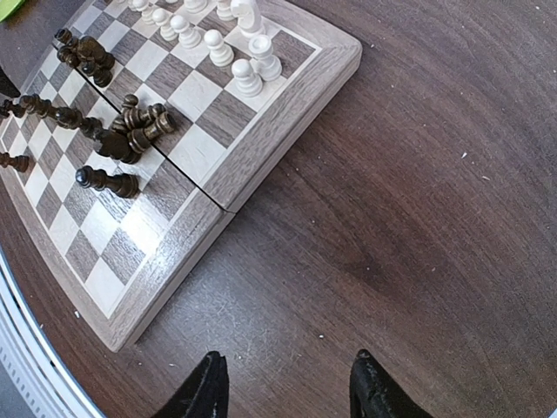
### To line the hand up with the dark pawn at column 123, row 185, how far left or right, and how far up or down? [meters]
0.104 m left and 0.032 m up

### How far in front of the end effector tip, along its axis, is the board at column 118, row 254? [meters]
0.091 m

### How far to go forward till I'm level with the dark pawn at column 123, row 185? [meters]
0.099 m

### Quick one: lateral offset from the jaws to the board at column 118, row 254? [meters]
0.116 m left

